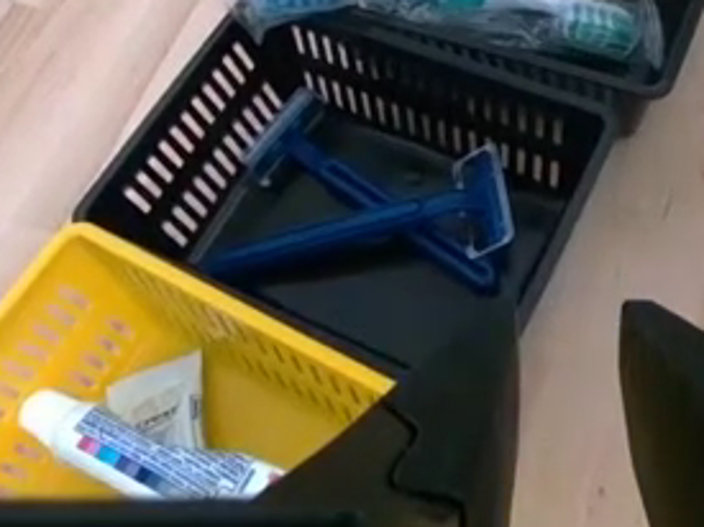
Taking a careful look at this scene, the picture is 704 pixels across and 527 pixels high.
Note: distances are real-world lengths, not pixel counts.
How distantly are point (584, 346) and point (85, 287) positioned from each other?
172mm

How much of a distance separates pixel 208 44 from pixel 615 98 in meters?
0.150

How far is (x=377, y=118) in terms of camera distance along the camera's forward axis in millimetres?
338

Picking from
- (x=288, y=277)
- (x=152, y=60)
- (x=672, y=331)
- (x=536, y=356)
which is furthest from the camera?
(x=152, y=60)

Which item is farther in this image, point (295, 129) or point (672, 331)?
point (295, 129)

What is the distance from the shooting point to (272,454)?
0.978ft

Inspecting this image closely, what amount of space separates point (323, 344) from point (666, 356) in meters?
0.201

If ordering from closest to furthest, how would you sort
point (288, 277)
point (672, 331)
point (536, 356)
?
point (672, 331) < point (536, 356) < point (288, 277)

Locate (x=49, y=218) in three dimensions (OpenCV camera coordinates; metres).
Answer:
(-0.122, -0.019, 0.364)

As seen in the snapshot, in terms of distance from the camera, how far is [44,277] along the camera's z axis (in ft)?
0.938

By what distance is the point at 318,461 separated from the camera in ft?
0.226

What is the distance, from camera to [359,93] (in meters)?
0.331

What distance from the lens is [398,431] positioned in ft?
0.235

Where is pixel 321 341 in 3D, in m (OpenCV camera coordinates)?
(-0.009, 0.025, 0.279)

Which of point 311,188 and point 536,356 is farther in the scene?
point 311,188

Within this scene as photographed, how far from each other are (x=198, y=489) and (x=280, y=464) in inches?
1.53

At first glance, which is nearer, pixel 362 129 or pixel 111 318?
pixel 111 318

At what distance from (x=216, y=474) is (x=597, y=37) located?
216 millimetres

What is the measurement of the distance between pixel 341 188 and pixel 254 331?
86 millimetres

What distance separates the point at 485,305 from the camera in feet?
0.990

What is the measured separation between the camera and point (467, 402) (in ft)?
0.251

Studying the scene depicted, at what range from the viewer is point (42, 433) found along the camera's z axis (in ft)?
0.946

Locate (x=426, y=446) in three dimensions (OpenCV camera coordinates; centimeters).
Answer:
(0.6, 1.5, 6.9)
